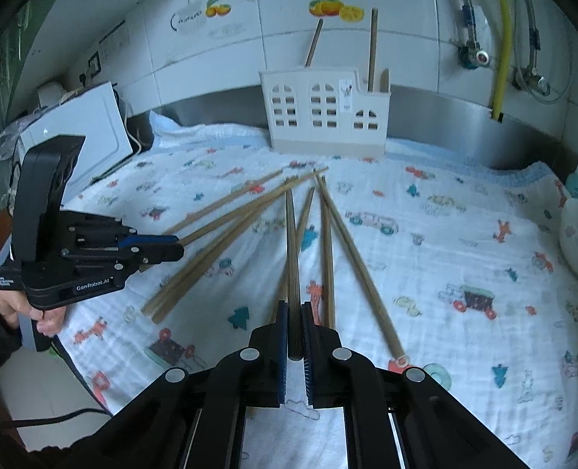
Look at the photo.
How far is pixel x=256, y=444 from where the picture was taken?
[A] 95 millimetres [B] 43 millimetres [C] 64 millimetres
A
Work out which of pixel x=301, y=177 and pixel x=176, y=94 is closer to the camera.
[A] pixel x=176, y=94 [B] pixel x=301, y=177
B
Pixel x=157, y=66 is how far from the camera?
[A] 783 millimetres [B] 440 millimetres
B
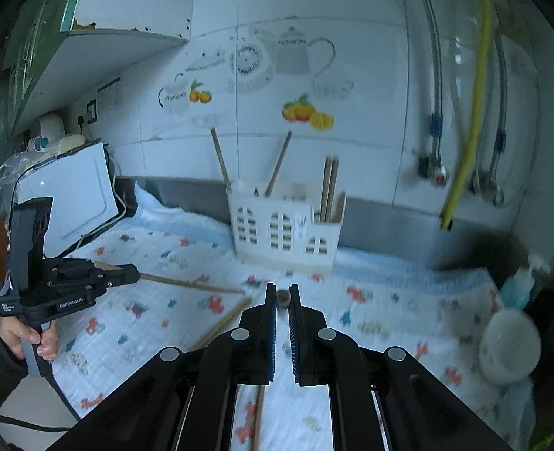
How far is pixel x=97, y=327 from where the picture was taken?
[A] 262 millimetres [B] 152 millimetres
A
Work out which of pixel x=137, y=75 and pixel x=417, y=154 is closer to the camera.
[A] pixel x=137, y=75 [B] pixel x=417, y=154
B
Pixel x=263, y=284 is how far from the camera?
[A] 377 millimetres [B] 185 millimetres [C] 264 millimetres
A
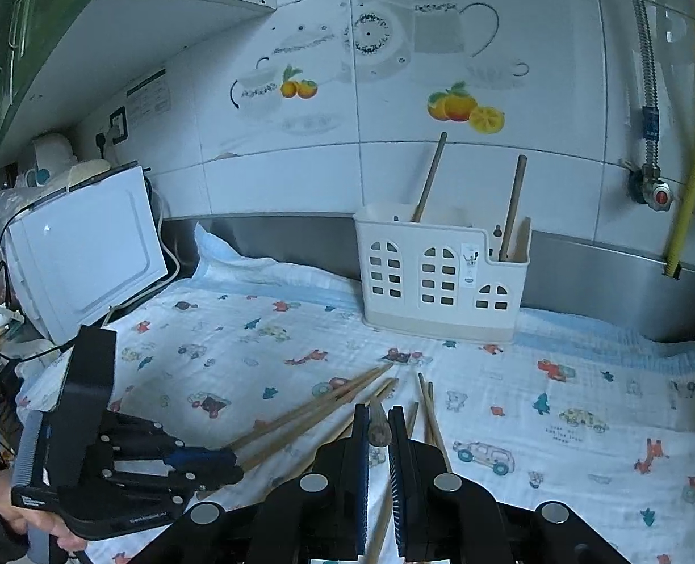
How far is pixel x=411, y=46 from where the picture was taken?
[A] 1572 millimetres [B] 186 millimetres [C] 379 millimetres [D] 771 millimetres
C
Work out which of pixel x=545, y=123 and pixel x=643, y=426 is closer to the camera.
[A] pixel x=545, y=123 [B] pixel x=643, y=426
B
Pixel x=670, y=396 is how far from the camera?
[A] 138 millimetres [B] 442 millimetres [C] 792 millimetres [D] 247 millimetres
D
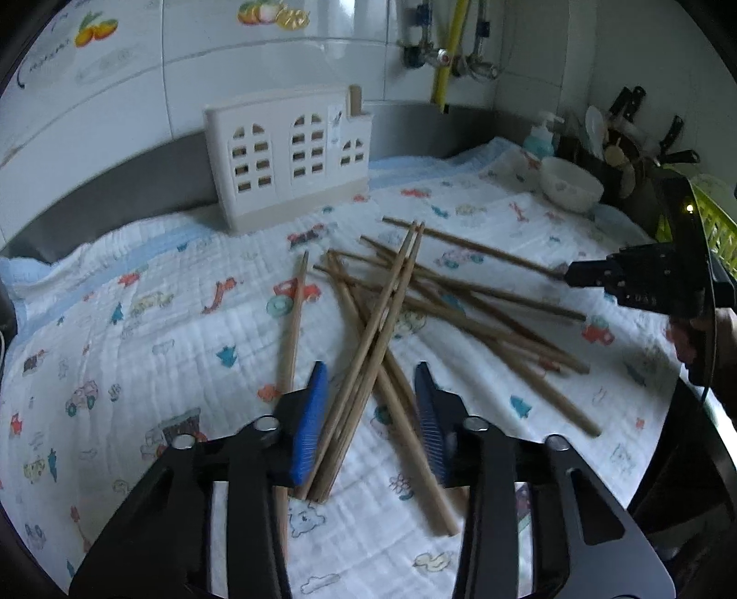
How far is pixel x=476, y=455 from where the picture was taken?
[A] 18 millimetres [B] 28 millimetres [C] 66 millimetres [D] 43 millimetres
C
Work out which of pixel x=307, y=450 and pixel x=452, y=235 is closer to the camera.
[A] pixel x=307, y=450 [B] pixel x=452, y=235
A
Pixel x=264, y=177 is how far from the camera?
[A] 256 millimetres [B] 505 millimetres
A
